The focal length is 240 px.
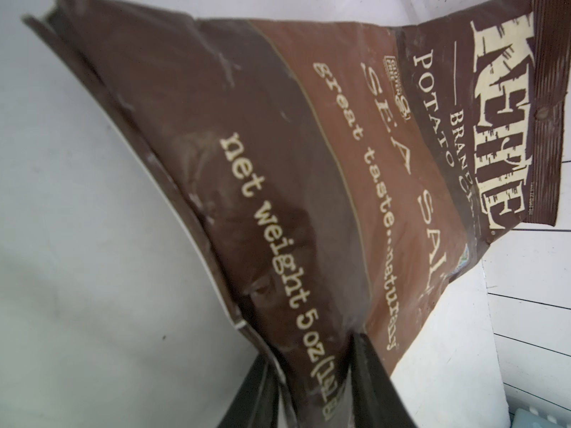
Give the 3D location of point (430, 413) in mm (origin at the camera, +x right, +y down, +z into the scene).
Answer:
(112, 145, 178)

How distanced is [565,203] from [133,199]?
0.271 m

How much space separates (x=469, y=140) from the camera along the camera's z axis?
0.483 ft

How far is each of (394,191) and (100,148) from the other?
102 millimetres

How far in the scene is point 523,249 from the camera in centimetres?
19.9

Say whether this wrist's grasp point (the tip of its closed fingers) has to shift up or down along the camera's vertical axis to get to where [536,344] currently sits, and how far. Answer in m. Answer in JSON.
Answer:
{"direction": "down", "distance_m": 0.073}

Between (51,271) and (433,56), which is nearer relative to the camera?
(51,271)

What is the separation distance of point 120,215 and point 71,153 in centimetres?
1.9

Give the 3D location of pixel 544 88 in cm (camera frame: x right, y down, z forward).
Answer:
(16.7, -7.6, 14.3)

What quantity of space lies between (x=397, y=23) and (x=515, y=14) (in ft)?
0.218

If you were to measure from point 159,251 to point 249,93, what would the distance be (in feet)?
0.179

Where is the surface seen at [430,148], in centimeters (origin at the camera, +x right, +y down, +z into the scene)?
(8.3, -3.5, 13.2)

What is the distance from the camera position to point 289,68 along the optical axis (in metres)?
0.077

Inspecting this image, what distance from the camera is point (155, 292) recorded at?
8.0 centimetres

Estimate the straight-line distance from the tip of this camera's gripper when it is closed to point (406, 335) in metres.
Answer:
0.052

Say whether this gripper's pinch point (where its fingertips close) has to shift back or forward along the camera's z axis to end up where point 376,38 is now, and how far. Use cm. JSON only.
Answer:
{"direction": "forward", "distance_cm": 2.0}

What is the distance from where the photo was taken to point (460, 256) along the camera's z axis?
0.453 feet

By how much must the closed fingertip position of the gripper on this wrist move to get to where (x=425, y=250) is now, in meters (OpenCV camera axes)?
(0.059, -0.035, 0.013)

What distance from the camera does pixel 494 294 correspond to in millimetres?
236

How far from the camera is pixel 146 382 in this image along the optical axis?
0.258 feet

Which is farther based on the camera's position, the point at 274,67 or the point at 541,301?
the point at 541,301

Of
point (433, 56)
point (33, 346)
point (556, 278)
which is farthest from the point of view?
point (556, 278)

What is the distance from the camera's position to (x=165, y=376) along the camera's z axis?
0.267 ft

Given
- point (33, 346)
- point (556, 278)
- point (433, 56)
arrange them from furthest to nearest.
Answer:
point (556, 278)
point (433, 56)
point (33, 346)

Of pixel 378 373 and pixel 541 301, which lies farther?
pixel 541 301

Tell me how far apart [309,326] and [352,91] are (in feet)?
0.267

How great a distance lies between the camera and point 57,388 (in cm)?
6.8
